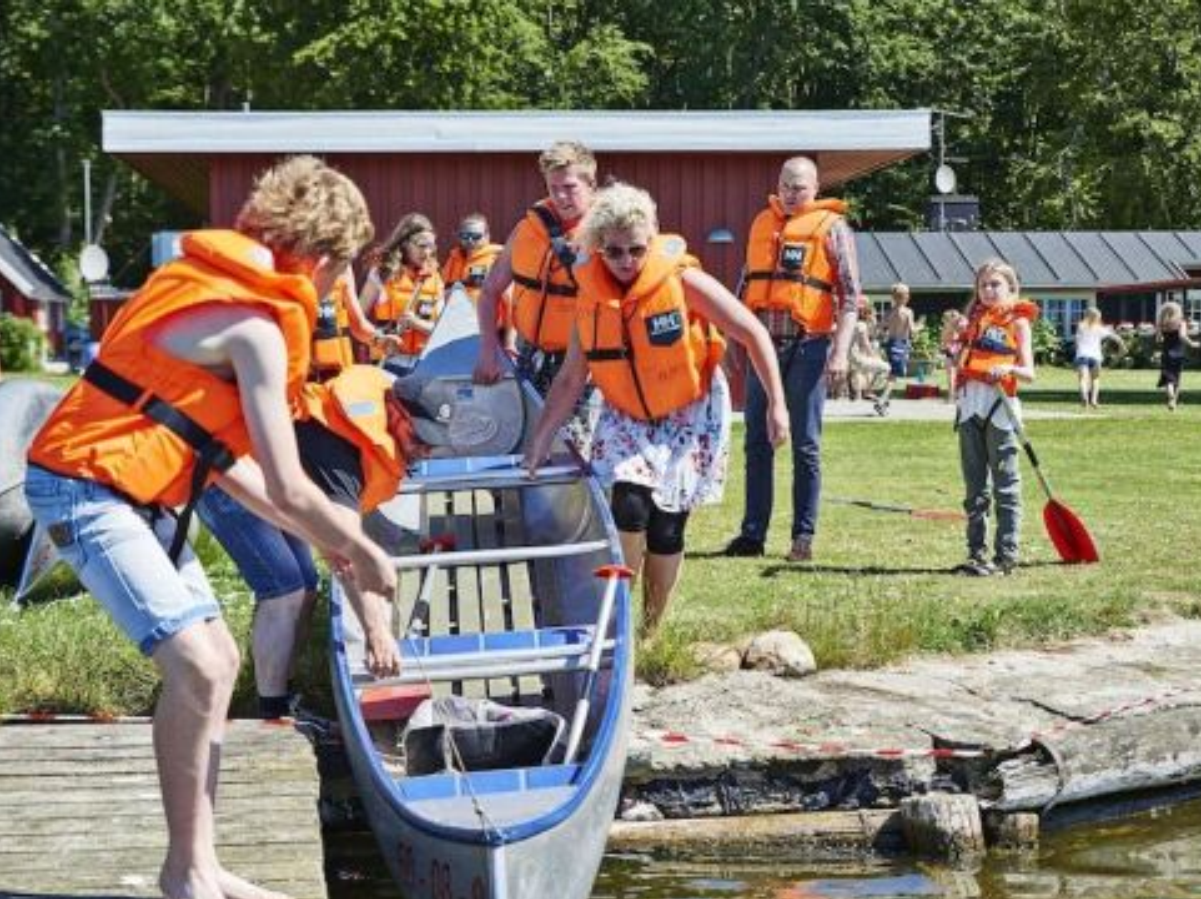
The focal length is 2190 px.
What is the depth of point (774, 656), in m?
9.289
